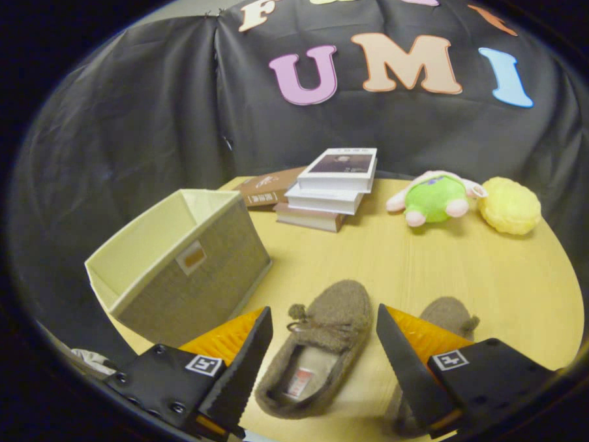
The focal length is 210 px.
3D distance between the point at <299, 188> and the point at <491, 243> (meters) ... 0.457
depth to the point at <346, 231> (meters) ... 0.441
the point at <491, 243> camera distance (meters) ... 0.293
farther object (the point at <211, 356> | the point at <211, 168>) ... point at <211, 168>
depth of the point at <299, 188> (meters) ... 0.501
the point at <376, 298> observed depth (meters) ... 0.280
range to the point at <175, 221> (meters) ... 0.410
